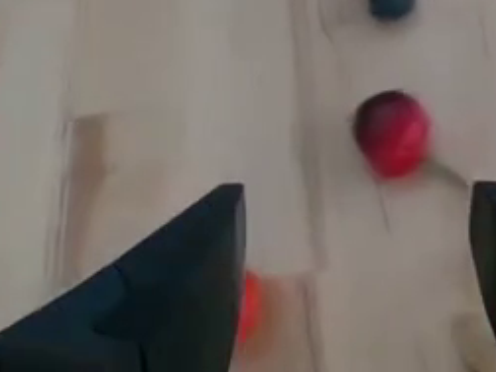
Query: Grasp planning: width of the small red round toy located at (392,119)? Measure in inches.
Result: About 0.8 inches.
